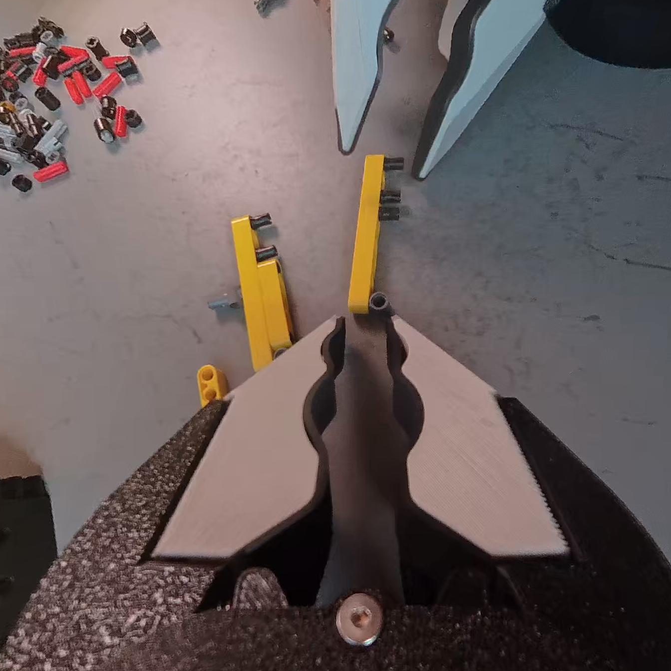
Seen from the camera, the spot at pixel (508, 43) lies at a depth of 140 millimetres.
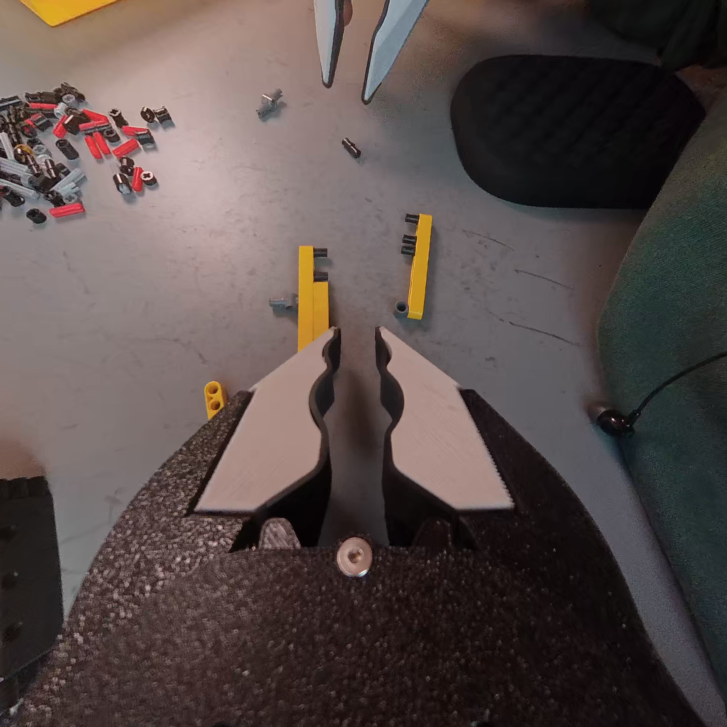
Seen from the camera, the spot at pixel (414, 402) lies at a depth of 92 millimetres.
